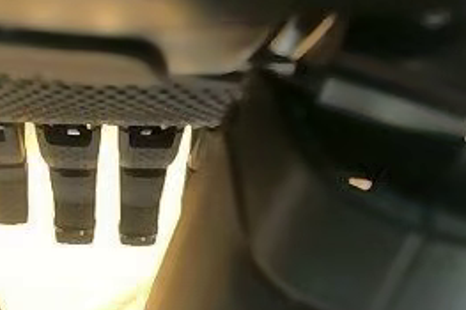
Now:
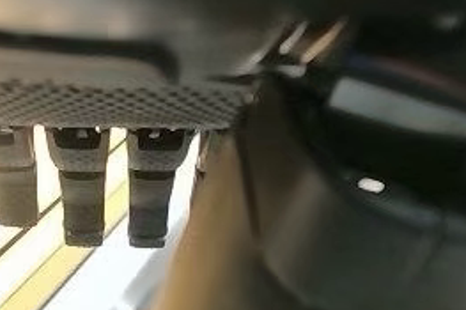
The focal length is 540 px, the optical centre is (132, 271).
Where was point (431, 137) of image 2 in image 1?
on the gripper
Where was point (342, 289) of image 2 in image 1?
on the gripper
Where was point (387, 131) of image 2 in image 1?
on the gripper
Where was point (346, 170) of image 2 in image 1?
on the gripper
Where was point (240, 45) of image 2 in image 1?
on the gripper
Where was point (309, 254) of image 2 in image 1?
on the gripper
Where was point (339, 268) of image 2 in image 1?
on the gripper
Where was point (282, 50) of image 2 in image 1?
on the gripper
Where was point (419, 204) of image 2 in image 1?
on the gripper
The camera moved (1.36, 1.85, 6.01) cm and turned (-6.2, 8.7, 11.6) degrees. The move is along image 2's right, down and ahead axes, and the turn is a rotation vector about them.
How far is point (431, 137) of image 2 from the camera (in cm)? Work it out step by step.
Match in image 1: it moves with the camera, so can't triangulate
Depth by eye ≈ 5.4 cm
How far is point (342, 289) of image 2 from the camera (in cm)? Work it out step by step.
Match in image 1: it moves with the camera, so can't triangulate
Depth by eye ≈ 5.3 cm
